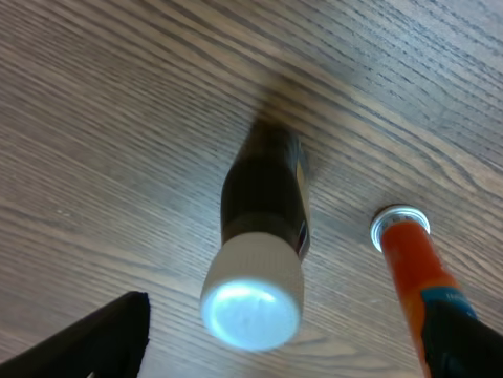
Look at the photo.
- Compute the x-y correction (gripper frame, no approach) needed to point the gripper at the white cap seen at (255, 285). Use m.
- left: 0.007 m and up: 0.012 m
